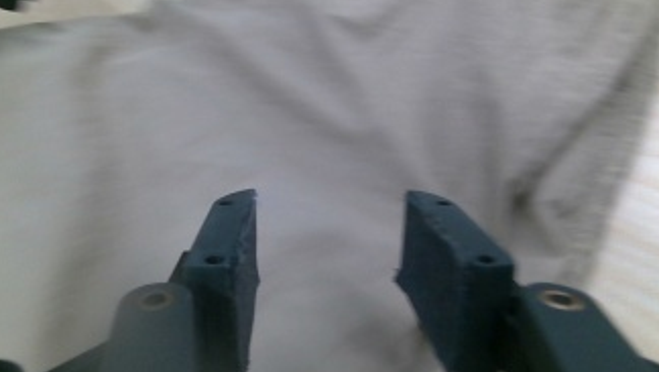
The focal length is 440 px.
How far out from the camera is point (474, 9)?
278 millimetres

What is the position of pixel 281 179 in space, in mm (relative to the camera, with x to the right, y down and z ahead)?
(-22, -3, 203)

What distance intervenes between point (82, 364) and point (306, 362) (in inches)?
4.12

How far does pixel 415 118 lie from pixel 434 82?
1.16 inches

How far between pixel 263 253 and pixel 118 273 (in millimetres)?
61

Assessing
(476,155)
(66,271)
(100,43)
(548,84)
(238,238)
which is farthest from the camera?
(100,43)

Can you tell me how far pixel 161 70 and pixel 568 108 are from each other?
21.9 cm

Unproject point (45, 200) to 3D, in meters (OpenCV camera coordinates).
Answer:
(-0.138, 0.007, 0.202)

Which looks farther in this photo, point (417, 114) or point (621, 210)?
point (417, 114)

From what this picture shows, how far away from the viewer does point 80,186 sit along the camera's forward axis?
0.675 ft

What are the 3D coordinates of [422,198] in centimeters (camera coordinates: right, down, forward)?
(2.1, 0.3, 10.6)

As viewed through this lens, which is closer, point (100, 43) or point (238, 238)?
point (238, 238)

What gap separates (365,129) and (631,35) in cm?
15.7

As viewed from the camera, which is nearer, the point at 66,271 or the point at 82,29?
the point at 66,271

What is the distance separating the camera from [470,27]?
0.875ft

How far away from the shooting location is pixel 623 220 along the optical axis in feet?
0.60

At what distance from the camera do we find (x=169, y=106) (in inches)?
9.29

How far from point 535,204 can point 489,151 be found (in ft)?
0.11

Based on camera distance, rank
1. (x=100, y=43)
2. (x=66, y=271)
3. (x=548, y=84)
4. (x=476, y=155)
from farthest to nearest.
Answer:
(x=100, y=43)
(x=548, y=84)
(x=476, y=155)
(x=66, y=271)

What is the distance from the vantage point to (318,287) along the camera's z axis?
16.9 centimetres

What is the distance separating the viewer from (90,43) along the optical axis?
278 millimetres

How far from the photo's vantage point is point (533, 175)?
0.20 meters

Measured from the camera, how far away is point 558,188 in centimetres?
19.4
